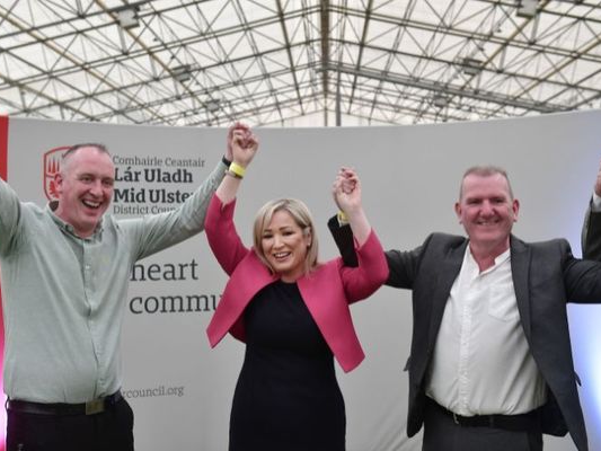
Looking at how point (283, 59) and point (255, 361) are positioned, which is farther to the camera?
point (283, 59)

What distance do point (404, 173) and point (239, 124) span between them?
1465 millimetres

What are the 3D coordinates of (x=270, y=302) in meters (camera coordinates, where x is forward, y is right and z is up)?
(1.69, -0.10, -0.25)

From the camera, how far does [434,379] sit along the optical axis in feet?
5.29

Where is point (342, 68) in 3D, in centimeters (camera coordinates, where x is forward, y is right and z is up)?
(1627, 130, 491)

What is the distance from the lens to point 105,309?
159 cm

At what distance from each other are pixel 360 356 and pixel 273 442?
0.38 m

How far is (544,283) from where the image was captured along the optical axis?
1.51 metres

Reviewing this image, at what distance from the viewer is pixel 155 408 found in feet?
9.46

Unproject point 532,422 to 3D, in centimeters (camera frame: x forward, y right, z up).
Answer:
(151, 67, -57)

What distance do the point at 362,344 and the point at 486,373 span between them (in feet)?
4.94

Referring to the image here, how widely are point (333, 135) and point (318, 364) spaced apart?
1653mm

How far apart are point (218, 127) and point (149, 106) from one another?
1464 centimetres

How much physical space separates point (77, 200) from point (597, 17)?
1135 cm

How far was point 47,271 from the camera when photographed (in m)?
1.52

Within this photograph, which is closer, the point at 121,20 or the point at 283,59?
the point at 121,20

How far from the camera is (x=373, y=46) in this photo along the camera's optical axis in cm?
1426

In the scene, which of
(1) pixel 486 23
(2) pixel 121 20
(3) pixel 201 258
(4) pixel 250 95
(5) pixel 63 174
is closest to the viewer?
(5) pixel 63 174

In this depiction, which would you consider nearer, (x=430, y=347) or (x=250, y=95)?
(x=430, y=347)

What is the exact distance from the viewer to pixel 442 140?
9.64 ft

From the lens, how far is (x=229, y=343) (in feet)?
9.77

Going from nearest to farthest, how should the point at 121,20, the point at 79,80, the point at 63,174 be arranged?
the point at 63,174 < the point at 121,20 < the point at 79,80

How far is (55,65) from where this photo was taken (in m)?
12.2
